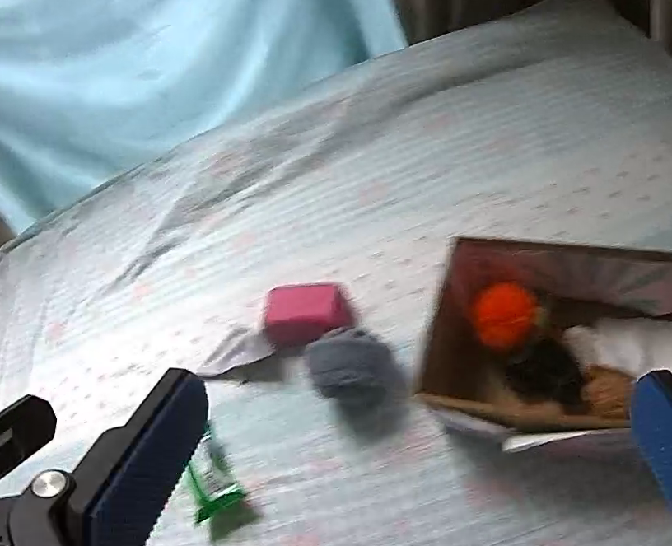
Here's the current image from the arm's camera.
Which is at less depth: pixel x=199, y=128 or pixel x=497, y=404? Reply in plain English.
=> That would be pixel x=497, y=404.
